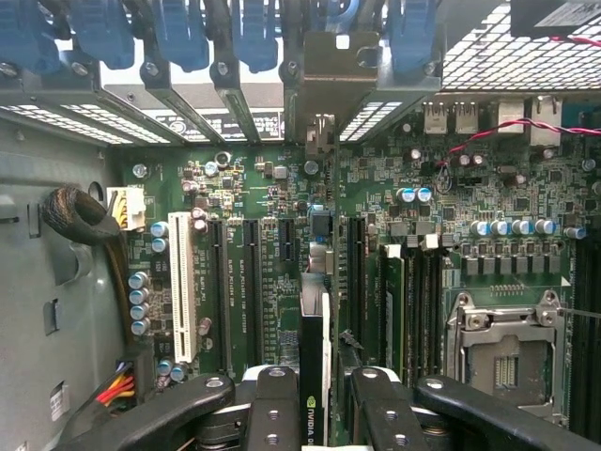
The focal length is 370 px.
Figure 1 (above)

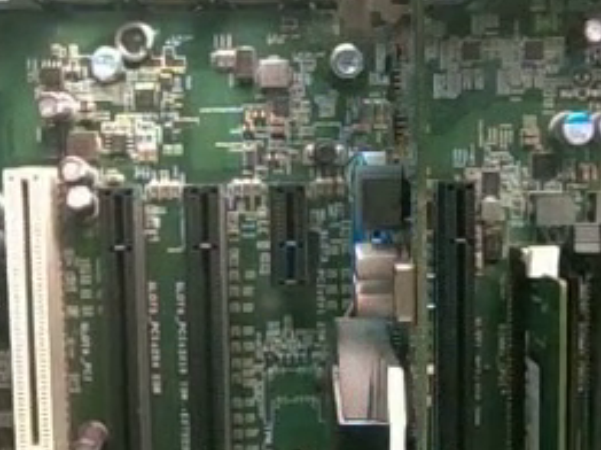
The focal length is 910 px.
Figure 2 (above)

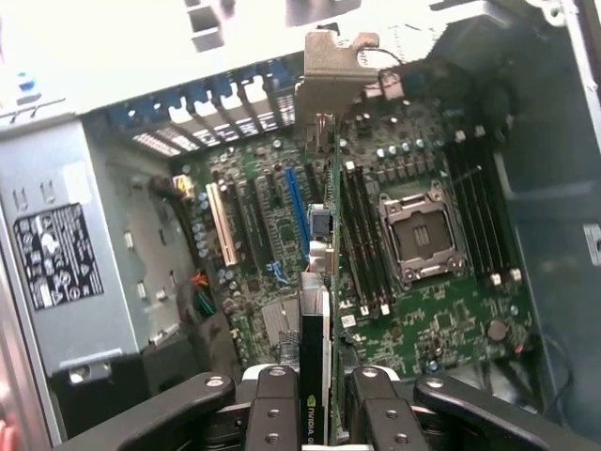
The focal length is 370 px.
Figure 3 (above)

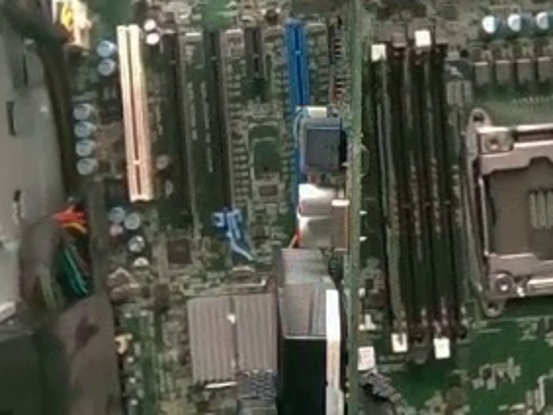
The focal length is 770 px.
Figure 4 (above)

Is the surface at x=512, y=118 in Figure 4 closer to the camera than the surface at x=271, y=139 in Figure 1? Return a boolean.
False
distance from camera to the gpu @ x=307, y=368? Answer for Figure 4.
Approximately 0.126 m.
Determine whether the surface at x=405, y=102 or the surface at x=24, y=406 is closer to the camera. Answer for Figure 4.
The surface at x=24, y=406.
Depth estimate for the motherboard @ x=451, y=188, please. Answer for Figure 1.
Approximately 0.221 m.
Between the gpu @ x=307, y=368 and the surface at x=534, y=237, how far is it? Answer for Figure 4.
Approximately 0.282 m.
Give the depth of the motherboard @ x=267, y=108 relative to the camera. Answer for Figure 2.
Approximately 0.223 m.
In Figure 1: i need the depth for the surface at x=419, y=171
Approximately 0.220 m.
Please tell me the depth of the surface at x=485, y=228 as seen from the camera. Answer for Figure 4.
Approximately 0.379 m.
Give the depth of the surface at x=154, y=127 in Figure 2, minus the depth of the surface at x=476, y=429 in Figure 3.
0.134 m.
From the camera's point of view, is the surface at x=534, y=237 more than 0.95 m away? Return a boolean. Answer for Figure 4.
False
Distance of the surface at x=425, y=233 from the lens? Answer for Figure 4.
Approximately 0.380 m.
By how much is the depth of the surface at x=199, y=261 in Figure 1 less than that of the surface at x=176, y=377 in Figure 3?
0.044 m.
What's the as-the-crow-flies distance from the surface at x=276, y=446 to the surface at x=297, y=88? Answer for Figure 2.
Approximately 0.090 m.
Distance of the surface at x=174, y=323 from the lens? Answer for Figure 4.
Approximately 0.392 m.
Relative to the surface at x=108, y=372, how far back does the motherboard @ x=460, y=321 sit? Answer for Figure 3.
Approximately 0.135 m.
